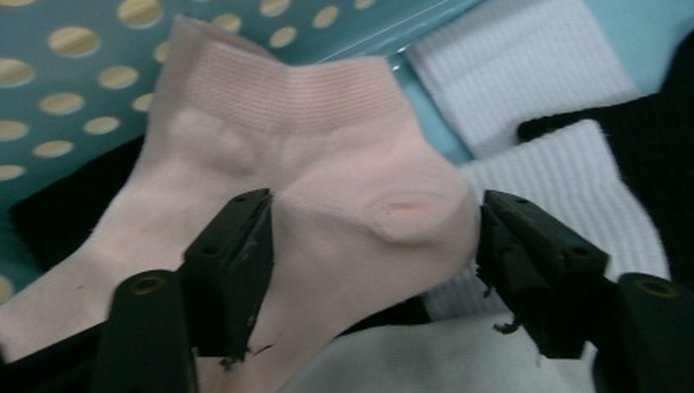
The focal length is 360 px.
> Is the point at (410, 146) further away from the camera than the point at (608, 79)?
no
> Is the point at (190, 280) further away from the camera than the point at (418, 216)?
no
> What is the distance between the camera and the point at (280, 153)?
9.9 cm
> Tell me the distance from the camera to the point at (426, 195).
9.7 cm
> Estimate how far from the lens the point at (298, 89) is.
9.5 cm
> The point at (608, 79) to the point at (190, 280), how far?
15.4 cm
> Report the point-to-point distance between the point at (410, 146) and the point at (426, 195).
1.8 cm
